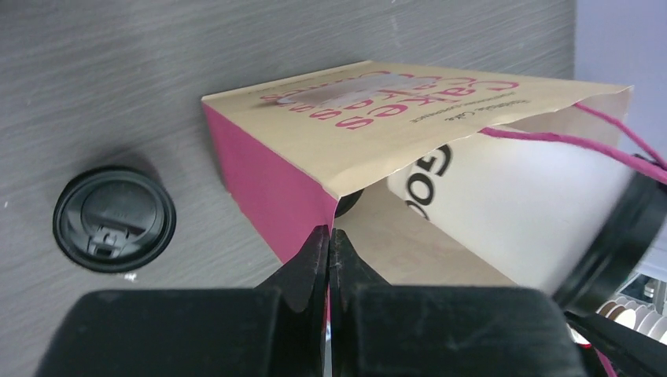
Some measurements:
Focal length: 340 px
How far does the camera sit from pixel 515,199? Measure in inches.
~6.3 inches
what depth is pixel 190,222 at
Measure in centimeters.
~38.3 centimeters
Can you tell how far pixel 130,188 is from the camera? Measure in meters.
~0.307 meters
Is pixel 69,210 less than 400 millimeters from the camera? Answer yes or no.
yes
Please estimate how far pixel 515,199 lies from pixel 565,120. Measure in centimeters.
~6.1 centimeters
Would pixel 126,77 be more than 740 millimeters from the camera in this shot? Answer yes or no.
no
